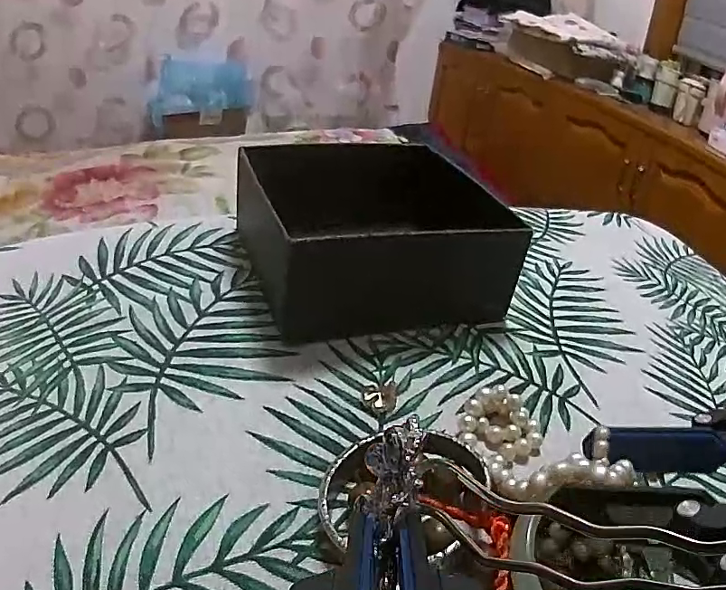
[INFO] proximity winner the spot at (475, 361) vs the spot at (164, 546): the spot at (164, 546)
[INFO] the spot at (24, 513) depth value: 16.6 cm
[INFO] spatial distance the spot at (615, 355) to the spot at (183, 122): 179.5 cm
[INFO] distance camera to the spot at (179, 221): 35.3 cm
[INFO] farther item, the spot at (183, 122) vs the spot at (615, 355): the spot at (183, 122)
